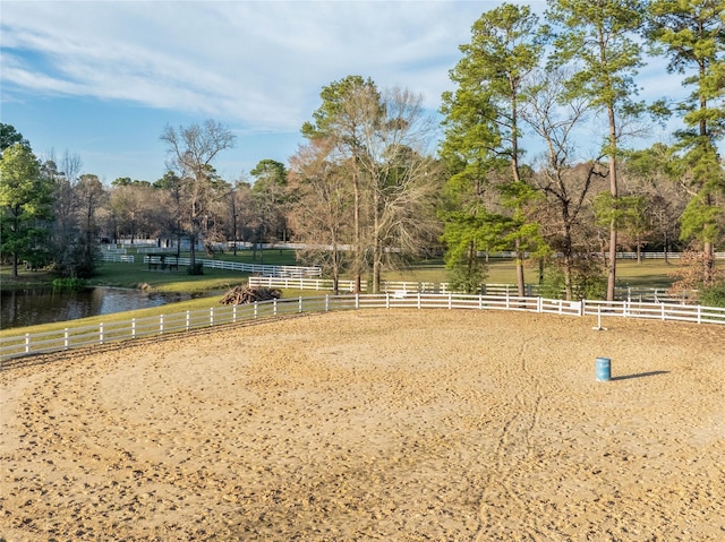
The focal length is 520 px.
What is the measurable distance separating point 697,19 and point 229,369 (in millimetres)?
27893

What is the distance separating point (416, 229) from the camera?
33531 millimetres

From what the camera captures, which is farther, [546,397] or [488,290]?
[488,290]

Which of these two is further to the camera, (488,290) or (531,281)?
(531,281)

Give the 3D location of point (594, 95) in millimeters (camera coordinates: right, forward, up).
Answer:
(12154, 27375, 9212)

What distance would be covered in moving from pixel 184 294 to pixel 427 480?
36656 mm

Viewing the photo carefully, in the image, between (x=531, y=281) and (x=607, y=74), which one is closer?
(x=607, y=74)

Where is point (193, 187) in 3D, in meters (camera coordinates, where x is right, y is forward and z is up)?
(-18.82, 57.97, 9.31)

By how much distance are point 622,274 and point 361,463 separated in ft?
173

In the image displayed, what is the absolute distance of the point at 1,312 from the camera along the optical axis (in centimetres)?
3300

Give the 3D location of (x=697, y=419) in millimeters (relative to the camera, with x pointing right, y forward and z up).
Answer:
(7654, 11930, -3393)

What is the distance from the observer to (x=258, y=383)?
1500 centimetres

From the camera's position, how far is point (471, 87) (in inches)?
1198

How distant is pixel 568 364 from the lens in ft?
56.4

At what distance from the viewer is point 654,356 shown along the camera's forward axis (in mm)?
18156

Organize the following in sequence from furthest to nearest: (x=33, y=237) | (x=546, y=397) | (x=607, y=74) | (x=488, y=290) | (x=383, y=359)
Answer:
(x=33, y=237) → (x=488, y=290) → (x=607, y=74) → (x=383, y=359) → (x=546, y=397)

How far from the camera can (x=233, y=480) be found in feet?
29.2

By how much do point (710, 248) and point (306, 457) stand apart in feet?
85.3

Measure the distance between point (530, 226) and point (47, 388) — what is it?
2317 cm

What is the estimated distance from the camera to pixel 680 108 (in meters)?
26.9

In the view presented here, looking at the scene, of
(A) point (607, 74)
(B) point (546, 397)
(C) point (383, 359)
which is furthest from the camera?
(A) point (607, 74)

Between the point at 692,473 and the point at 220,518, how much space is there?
26.3ft

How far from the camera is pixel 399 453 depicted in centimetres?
1012
